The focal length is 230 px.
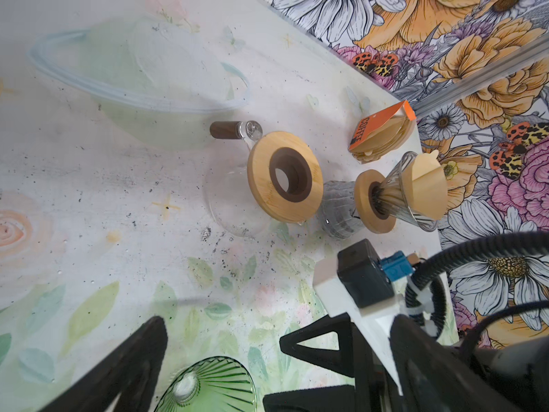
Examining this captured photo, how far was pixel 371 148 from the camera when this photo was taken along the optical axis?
525 mm

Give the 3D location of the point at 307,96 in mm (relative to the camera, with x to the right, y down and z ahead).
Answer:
(73, -225, 500)

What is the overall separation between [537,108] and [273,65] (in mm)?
746

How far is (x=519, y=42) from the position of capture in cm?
61.4

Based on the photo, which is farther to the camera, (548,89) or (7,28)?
(548,89)

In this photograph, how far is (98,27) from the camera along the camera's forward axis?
293 millimetres

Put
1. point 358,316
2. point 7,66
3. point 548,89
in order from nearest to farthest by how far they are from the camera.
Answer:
point 358,316
point 7,66
point 548,89

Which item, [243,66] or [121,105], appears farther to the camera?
[243,66]

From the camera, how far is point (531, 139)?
62.0 centimetres

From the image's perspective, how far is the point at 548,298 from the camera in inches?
22.62

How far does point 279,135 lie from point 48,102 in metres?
0.251

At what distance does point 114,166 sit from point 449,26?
0.800 meters

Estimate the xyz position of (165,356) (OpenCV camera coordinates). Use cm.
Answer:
(-12.1, 15.6, 26.7)

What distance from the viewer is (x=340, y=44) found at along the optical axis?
617 millimetres

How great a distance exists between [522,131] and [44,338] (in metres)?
1.051

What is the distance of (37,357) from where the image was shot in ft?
0.703

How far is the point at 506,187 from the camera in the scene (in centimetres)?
65.4
